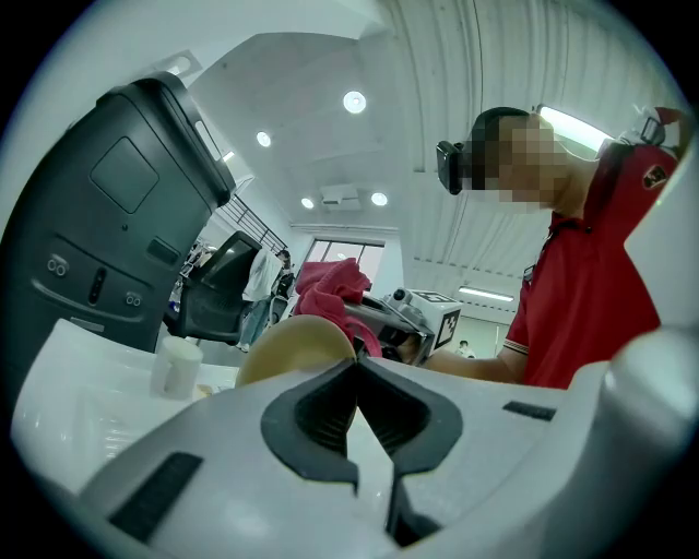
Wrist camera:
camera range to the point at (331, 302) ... 14 centimeters.
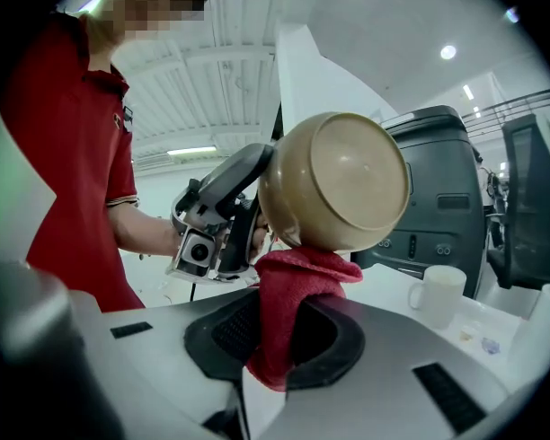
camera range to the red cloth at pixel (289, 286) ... 7 centimeters.
